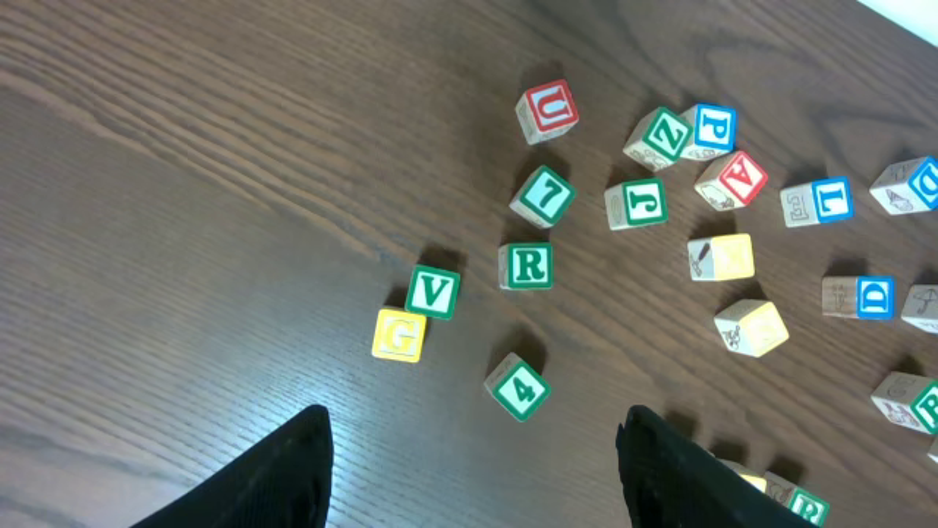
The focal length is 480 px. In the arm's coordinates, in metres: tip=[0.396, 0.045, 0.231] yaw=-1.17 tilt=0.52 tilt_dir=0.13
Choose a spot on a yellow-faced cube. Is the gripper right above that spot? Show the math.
Yellow-faced cube: at (402, 327)
Going straight down, the gripper lands at: (420, 333)
Error right in the image ≈ -0.012 m
Error up in the image ≈ 0.003 m
Image right, in the arm's axes = (cos(yaw), sin(yaw)) = (cos(-1.17), sin(-1.17)) = (0.390, -0.921)
Image up, in the arm's axes = (-sin(yaw), cos(yaw)) = (0.921, 0.390)
Move = error right × image right + error up × image up = -0.012 × (0.390, -0.921) + 0.003 × (0.921, 0.390) = (-0.002, 0.012) m
New position = tip + move = (0.396, 0.045) + (-0.002, 0.012) = (0.394, 0.057) m
Distance to move = √((-0.002)² + 0.012²) = 0.012 m
Lined up (within 0.02 m)? 0.012 < 0.02, so yes
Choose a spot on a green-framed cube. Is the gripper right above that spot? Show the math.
Green-framed cube: at (434, 283)
Going straight down, the gripper lands at: (420, 333)
Error right in the image ≈ 0.009 m
Error up in the image ≈ 0.031 m
Image right, in the arm's axes = (cos(yaw), sin(yaw)) = (cos(-1.17), sin(-1.17)) = (0.390, -0.921)
Image up, in the arm's axes = (-sin(yaw), cos(yaw)) = (0.921, 0.390)
Move = error right × image right + error up × image up = 0.009 × (0.390, -0.921) + 0.031 × (0.921, 0.390) = (0.032, 0.004) m
New position = tip + move = (0.396, 0.045) + (0.032, 0.004) = (0.428, 0.049) m
Distance to move = √(0.032² + 0.004²) = 0.032 m
Lined up (within 0.02 m)? 0.032 ≥ 0.02, so no
